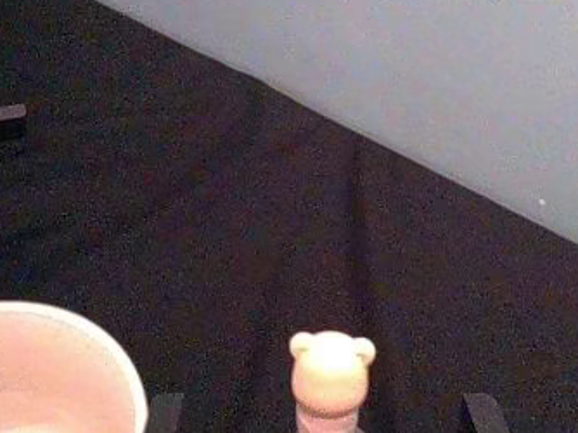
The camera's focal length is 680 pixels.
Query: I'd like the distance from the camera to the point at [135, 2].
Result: about 63.5 centimetres
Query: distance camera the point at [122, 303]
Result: about 38.4 centimetres
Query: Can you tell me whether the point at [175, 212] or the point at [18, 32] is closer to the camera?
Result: the point at [175, 212]
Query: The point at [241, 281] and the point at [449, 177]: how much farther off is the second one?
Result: about 9.1 centimetres
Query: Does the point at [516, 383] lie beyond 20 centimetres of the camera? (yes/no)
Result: yes
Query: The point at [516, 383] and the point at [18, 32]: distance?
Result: about 51.7 centimetres
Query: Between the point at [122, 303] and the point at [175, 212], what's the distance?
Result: about 8.2 centimetres
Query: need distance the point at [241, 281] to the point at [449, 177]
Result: about 18.2 centimetres
